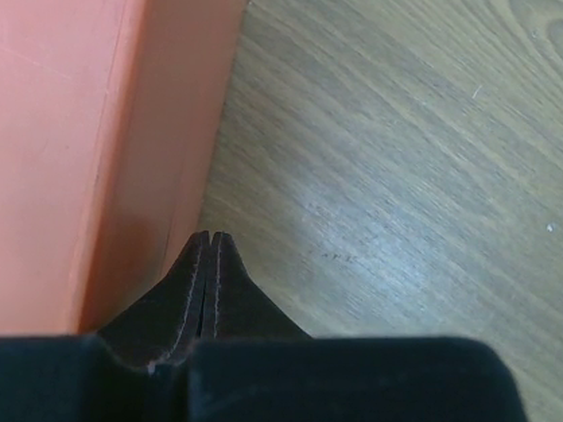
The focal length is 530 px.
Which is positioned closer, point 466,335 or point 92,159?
point 92,159

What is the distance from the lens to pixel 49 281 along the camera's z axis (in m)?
0.087

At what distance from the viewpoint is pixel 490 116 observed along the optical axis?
0.739ft

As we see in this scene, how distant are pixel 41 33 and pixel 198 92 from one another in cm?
6.6

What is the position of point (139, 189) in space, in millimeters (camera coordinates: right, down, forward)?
(-29, -4, 104)

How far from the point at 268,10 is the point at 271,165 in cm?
6.5

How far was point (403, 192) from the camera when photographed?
0.747 feet

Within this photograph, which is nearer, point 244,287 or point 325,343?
point 325,343

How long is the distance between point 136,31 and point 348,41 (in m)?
0.152

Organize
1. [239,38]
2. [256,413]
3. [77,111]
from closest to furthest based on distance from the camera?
[256,413] → [77,111] → [239,38]

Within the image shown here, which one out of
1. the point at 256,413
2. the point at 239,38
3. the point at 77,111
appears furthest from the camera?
the point at 239,38

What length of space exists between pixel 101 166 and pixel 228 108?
0.463 feet

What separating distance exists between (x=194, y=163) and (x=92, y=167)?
83 mm

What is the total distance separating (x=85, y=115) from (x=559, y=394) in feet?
0.768

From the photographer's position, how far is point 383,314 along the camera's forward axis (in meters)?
0.233

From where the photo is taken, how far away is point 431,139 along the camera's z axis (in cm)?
22.6

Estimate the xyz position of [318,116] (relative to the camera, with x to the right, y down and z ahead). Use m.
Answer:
(0.015, -0.040, 0.223)

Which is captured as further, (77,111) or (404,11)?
(404,11)

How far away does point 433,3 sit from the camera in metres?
0.220

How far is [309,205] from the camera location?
0.227 meters

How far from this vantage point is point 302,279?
230 mm

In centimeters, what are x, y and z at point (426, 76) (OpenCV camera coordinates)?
(6.0, -5.6, 22.3)

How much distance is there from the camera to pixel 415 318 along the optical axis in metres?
0.233
